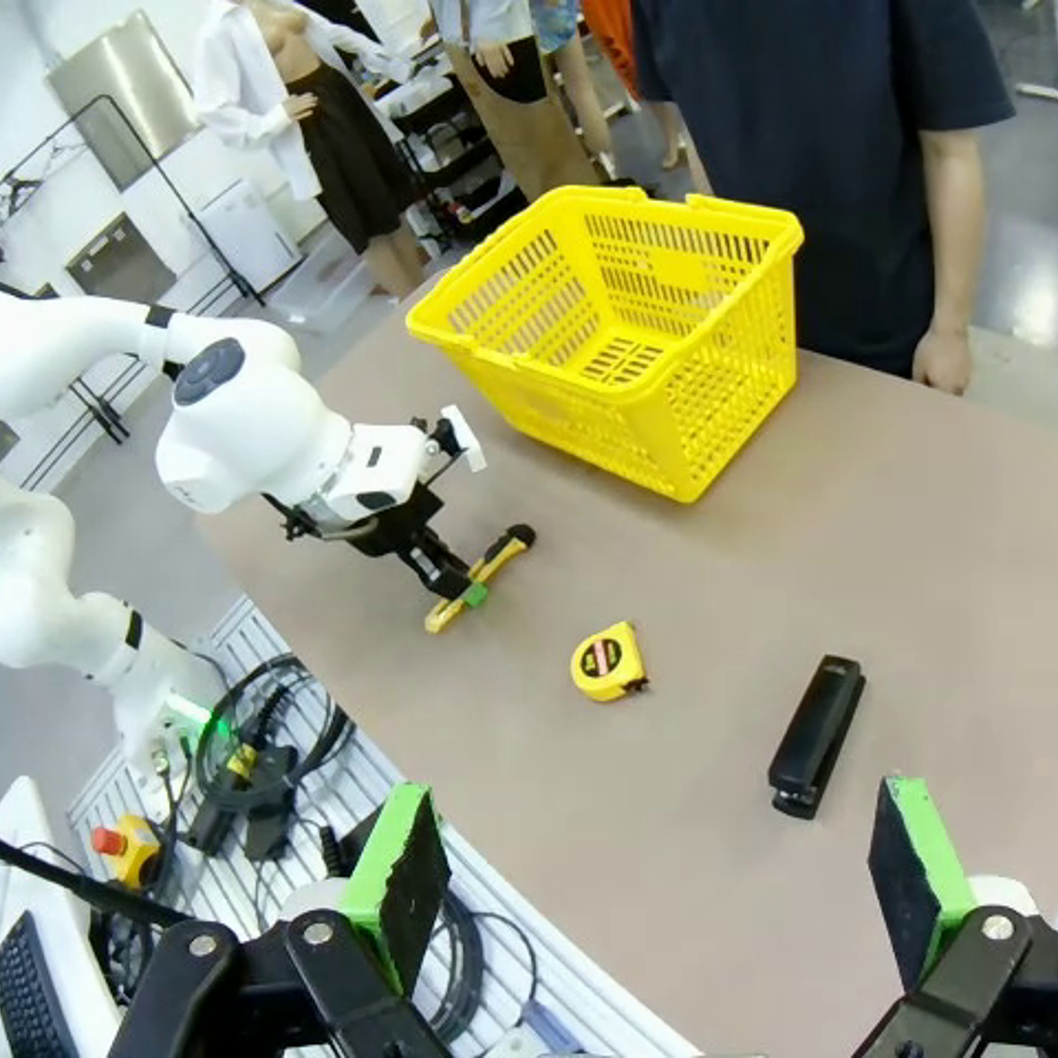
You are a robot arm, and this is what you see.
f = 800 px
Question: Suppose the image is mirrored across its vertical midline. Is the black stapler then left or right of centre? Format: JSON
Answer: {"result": "left"}

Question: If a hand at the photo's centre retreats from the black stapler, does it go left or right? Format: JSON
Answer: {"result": "left"}

